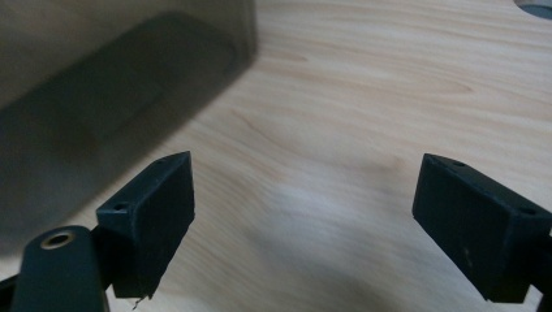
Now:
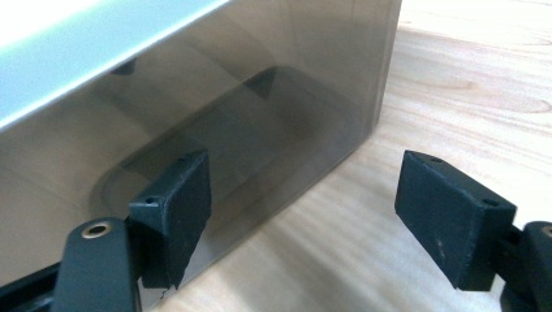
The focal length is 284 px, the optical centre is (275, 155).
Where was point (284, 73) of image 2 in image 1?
moved
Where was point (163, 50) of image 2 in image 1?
moved
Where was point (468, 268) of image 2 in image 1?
on the gripper
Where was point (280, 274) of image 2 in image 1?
out of view
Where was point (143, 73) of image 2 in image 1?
moved
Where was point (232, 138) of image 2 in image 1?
moved
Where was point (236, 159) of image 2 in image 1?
moved
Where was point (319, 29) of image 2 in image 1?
out of view
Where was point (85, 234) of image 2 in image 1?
on the gripper
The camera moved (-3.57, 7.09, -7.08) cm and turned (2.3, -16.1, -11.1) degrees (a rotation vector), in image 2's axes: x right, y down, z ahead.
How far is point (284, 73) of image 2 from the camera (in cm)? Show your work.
Match in image 1: it moved, so can't triangulate
Estimated depth ≈ 9.1 cm
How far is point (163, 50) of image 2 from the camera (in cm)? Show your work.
Match in image 1: it moved, so can't triangulate
Estimated depth ≈ 6.6 cm
